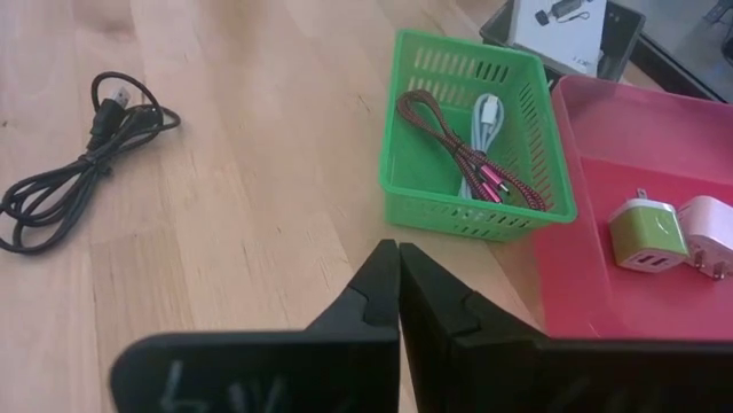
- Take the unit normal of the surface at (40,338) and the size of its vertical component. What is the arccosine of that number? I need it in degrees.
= 0
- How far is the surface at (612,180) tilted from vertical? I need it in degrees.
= 88
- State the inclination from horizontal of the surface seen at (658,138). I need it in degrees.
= 83
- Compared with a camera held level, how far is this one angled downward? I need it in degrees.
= 56
